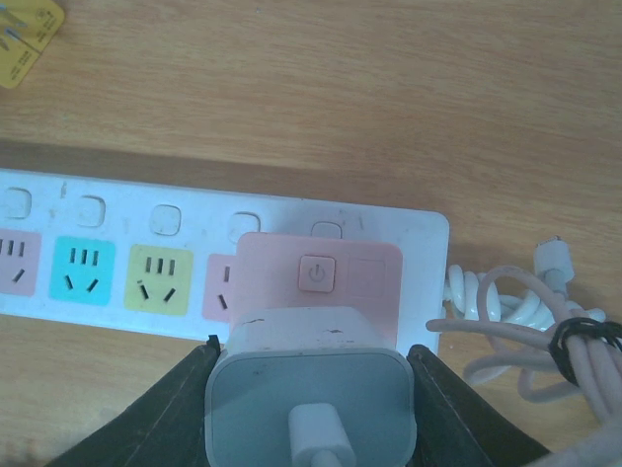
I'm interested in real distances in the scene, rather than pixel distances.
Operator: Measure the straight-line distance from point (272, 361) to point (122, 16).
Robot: 25.2 cm
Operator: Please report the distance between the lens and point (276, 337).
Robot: 9.0 cm
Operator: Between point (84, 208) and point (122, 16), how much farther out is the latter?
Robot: 3.5 cm
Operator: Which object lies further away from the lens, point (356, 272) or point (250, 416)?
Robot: point (356, 272)
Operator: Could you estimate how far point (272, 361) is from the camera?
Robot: 8.0 cm
